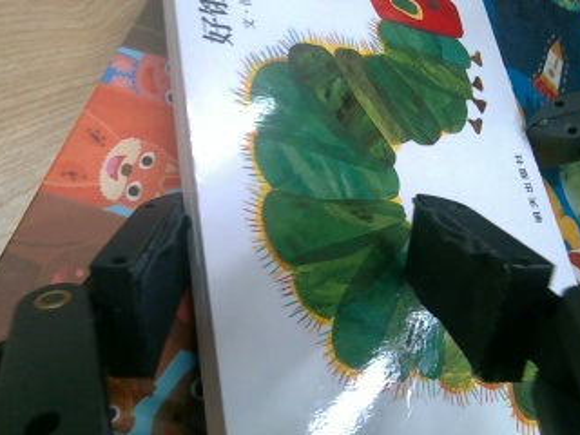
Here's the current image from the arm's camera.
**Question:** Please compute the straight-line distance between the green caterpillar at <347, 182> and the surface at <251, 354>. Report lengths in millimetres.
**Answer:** It comes to 46 mm.

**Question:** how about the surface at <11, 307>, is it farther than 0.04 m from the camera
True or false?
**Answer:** true

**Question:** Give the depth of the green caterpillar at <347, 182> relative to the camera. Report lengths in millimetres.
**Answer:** The depth is 97 mm.

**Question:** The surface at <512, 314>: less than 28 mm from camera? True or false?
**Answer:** false

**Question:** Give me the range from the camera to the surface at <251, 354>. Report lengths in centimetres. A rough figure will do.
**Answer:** The camera is 8 cm from the surface at <251, 354>.

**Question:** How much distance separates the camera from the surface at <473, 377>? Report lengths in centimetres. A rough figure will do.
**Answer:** Somewhere near 10 cm.

